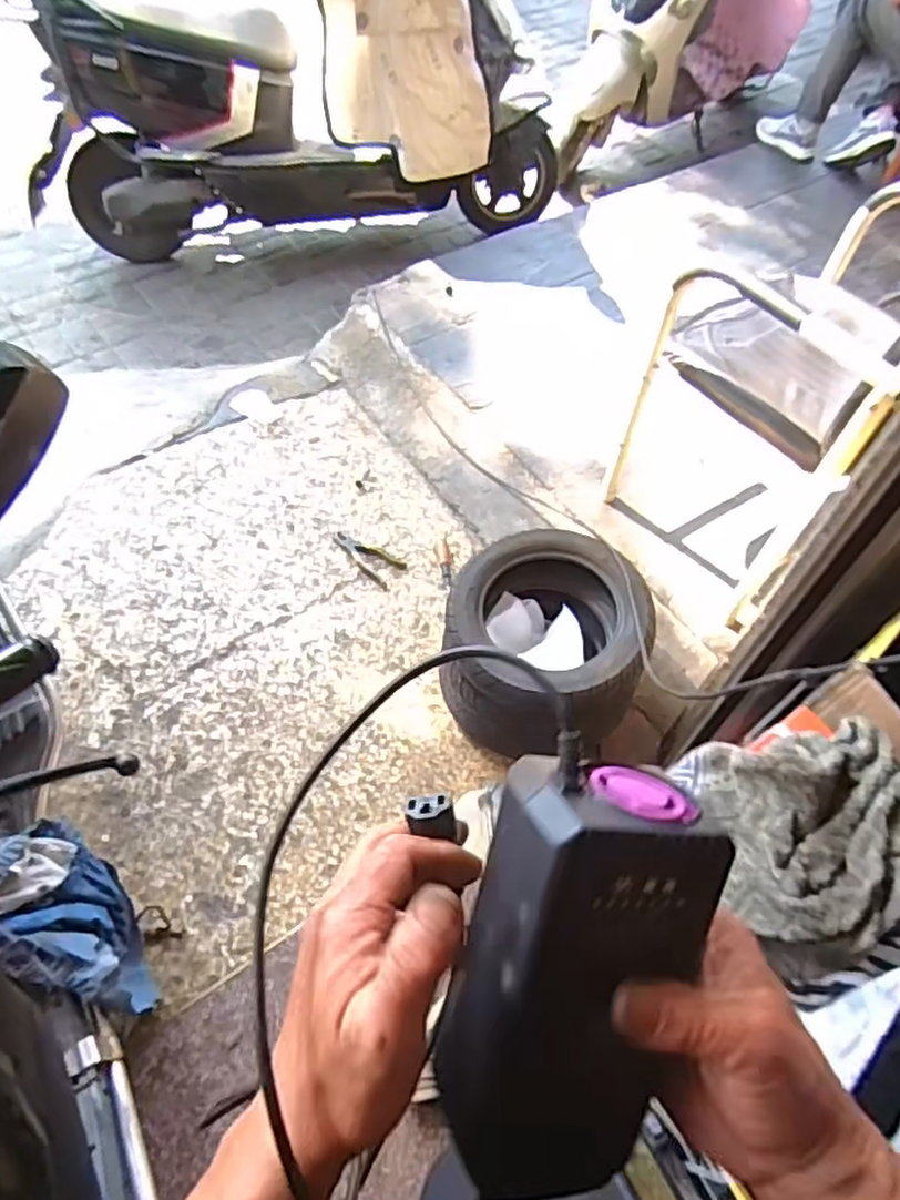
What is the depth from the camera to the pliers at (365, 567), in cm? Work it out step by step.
Opposite edges: (333, 536), (406, 569)
Actual size parallel to the image plane ≈ 18.3 cm
Size in pixels = √((406 - 333)² + (569 - 536)²) = 80 px
Focal length ≈ 730 px
Depth = focal length · actual size / size in pixels = 730 · 18.3 / 80 = 167.0 cm
